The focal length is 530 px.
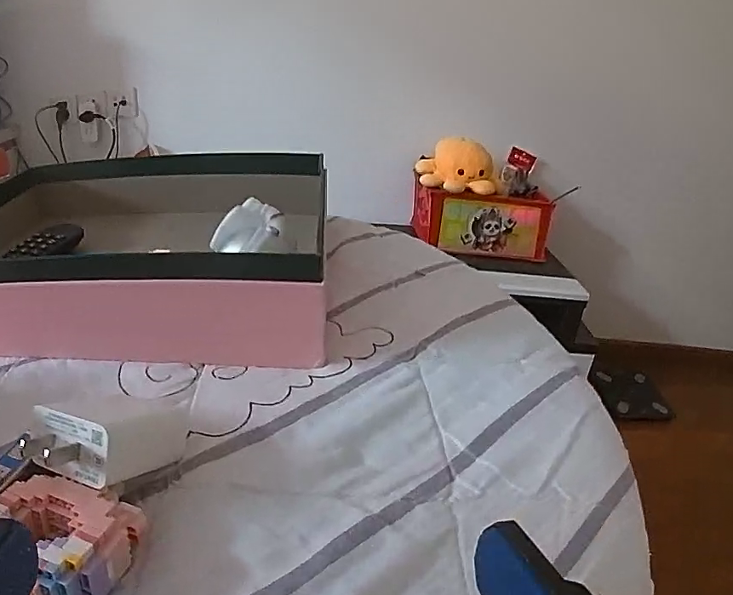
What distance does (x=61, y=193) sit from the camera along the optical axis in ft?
1.376

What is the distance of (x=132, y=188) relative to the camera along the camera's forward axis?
428 mm

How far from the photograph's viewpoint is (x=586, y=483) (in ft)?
0.636

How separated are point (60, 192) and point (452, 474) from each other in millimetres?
420

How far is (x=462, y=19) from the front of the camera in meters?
1.210

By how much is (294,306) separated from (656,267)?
1.666m

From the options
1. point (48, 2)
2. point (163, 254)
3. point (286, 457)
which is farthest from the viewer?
point (48, 2)

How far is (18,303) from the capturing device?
22.6 cm

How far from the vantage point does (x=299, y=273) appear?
235 mm

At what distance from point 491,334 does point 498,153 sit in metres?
1.193

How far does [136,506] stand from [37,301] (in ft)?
0.422

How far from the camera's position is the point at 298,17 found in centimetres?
117.5

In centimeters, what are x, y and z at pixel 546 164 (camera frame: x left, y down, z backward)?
(-51.8, -38.0, -139.4)

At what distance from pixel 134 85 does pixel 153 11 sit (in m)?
0.209

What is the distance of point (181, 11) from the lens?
3.704ft

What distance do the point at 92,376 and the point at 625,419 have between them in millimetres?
1507

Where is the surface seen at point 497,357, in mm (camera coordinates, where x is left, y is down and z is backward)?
(-70, 30, -272)

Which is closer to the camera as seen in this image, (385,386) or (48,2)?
(385,386)

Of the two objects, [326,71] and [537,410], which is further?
[326,71]

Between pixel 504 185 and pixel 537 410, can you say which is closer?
pixel 537 410

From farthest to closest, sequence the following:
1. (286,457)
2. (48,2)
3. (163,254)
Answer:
(48,2) > (163,254) > (286,457)

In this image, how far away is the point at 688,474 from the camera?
3.990 feet

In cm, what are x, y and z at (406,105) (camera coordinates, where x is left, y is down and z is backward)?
(-12.0, -49.5, -130.0)
